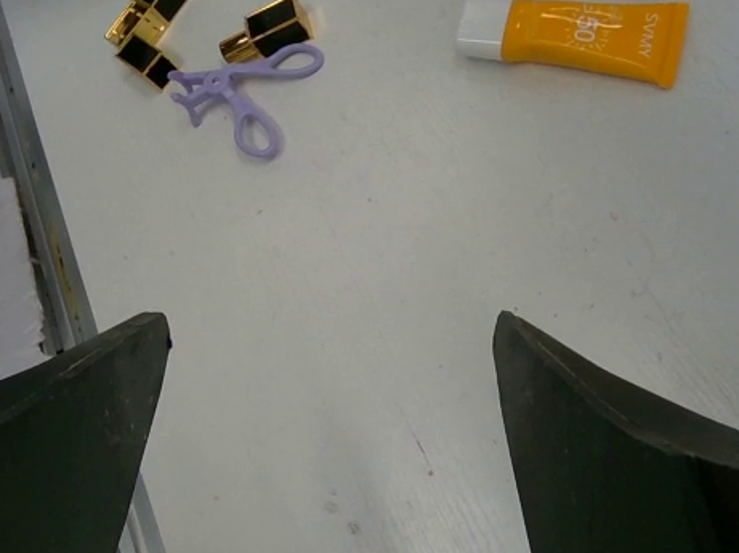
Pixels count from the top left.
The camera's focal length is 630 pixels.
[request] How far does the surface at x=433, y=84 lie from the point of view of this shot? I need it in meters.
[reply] 0.37
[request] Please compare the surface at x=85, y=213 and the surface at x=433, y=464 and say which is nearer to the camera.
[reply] surface at x=433, y=464
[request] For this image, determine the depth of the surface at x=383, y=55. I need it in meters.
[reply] 0.39
